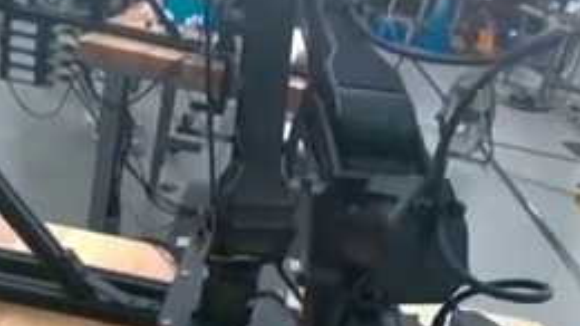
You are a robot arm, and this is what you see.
**Question:** How far into the scene is the point at (x=563, y=170), counting from the camera?
**Answer:** Around 517 cm.

**Question:** How far from the camera would you say the point at (x=416, y=295) is?
**Answer:** Around 43 cm.

**Question:** Of the two, the point at (x=552, y=117) and the point at (x=39, y=190), which one is farther back?
**Answer:** The point at (x=552, y=117).

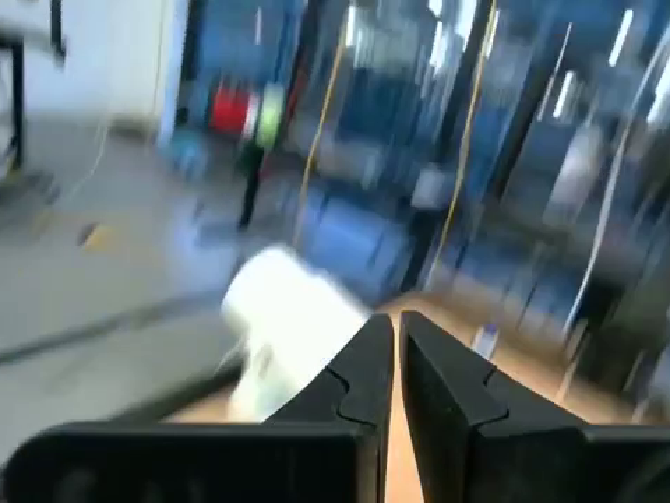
**Question:** How far into the scene is the point at (x=600, y=461), counting from the camera?
**Answer:** Around 3 cm.

**Question:** How far from the camera would you say the point at (x=264, y=411) is?
**Answer:** Around 48 cm.

**Question:** Of the two, the point at (x=529, y=340) and the point at (x=63, y=106), which one is farther back?
**Answer:** The point at (x=63, y=106).

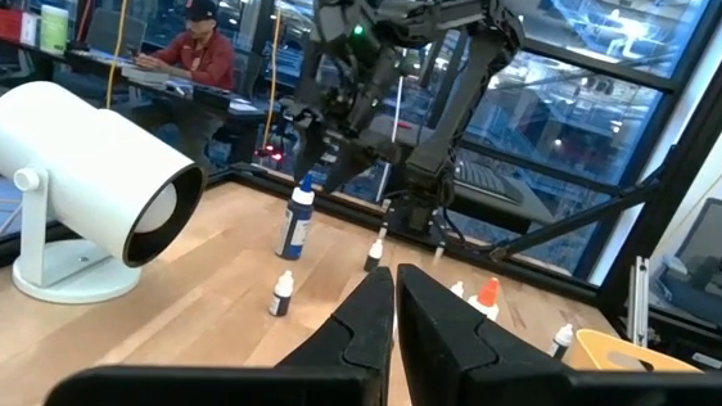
**Question:** How far into the scene is the point at (x=410, y=253), counting from the camera?
**Answer:** Around 72 cm.

**Question:** How far from the camera would you say the point at (x=705, y=264) is?
**Answer:** Around 237 cm.

**Question:** Of the two, the point at (x=229, y=1) and the point at (x=207, y=207), which one is farther back?
**Answer:** The point at (x=229, y=1).

